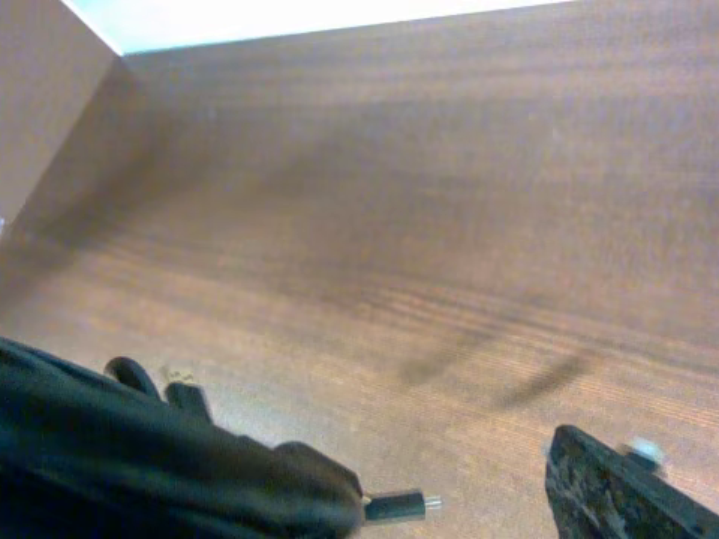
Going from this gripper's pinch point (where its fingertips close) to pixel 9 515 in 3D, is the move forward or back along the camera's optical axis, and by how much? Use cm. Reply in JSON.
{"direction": "back", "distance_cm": 3.6}

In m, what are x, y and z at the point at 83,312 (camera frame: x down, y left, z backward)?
(0.061, 0.392, -0.685)

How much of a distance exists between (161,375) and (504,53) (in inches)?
21.81

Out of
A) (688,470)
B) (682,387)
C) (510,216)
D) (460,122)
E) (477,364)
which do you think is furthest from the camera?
(460,122)

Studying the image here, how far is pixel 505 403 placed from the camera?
0.402 metres

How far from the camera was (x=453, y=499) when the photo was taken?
1.269ft

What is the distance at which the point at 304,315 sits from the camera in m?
0.524

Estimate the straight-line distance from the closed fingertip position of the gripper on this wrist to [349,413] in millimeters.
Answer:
373

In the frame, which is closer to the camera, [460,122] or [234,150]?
[460,122]

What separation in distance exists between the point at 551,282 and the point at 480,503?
0.638 ft

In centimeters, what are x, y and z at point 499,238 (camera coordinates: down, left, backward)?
(-3.0, -13.5, -46.9)

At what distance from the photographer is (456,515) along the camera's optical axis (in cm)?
38.1

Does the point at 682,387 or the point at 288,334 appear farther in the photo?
the point at 288,334

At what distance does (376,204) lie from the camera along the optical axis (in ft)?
1.801

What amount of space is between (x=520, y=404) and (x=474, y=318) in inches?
3.39

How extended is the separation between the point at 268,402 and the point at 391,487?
155 mm

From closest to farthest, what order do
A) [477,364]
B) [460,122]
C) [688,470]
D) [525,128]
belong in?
[688,470], [477,364], [525,128], [460,122]

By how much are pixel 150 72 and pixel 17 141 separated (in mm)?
270

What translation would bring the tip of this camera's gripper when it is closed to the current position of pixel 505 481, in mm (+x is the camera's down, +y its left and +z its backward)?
(130, -114, -283)

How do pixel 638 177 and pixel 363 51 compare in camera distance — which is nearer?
pixel 638 177

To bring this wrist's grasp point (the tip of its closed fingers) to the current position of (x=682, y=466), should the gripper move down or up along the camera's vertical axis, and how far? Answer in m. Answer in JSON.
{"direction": "down", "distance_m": 0.102}

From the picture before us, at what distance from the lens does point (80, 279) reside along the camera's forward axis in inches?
28.38

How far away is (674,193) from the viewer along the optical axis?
419 mm

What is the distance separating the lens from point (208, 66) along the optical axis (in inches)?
32.93

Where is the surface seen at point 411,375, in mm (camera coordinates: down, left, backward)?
(96, -47, -445)

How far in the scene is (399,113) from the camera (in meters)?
0.597

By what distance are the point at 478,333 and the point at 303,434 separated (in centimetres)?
19.1
